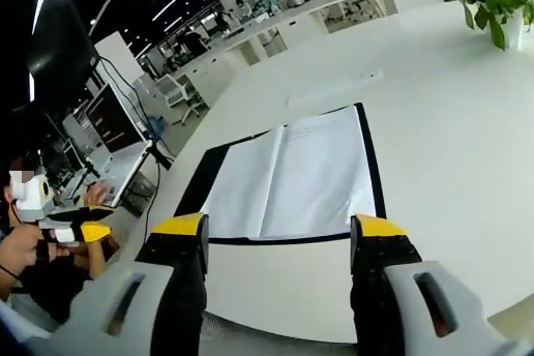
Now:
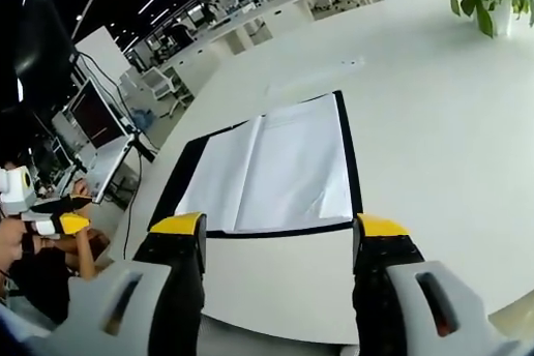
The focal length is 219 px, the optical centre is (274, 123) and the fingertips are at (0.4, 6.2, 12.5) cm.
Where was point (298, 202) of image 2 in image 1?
[324, 210]
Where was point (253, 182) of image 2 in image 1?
[277, 191]
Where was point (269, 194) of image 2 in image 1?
[295, 202]
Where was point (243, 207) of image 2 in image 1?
[269, 215]
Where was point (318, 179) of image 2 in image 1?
[343, 189]
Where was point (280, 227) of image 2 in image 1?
[307, 234]
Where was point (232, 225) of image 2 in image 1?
[257, 232]
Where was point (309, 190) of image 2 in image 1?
[335, 199]
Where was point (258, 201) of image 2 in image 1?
[283, 209]
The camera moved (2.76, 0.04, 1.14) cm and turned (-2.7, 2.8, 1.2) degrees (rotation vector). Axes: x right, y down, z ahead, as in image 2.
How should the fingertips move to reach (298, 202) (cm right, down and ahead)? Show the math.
Same point in image 1: (324, 210)
Lens distortion: too large to triangulate
Estimated depth ≈ 30.7 cm
Right of the camera ≈ 3.5 cm
Down from the camera ≈ 11.7 cm
Offset = (right, down, depth) − fingertips = (3.5, 11.7, 30.7) − (0.4, 6.2, 12.5) = (3.1, 5.5, 18.2) cm
Between the fingers? no
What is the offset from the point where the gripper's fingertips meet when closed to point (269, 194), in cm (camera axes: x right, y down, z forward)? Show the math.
Same point in image 1: (295, 202)
Lens distortion: small
Corrected for the turn = (295, 202) rotated by (2.7, -2.8, -1.2) degrees = (286, 190)
Disparity in x = 286 − 269 = 17 px
Pixels from centre = 286 − 274 = 12 px
Depth = (focal length × move right − pixels from centre × move ahead) ÷ disparity = (219 × 2.76 − 12 × 1.14) ÷ 17 = (604.44 − 13.68) ÷ 17 = 590.76 ÷ 17 = 34.8 cm
Right of the camera ≈ -0.9 cm
Down from the camera ≈ 11.6 cm
Offset = (right, down, depth) − fingertips = (-0.9, 11.6, 34.8) − (0.4, 6.2, 12.5) = (-1.3, 5.4, 22.3) cm
Between the fingers? no
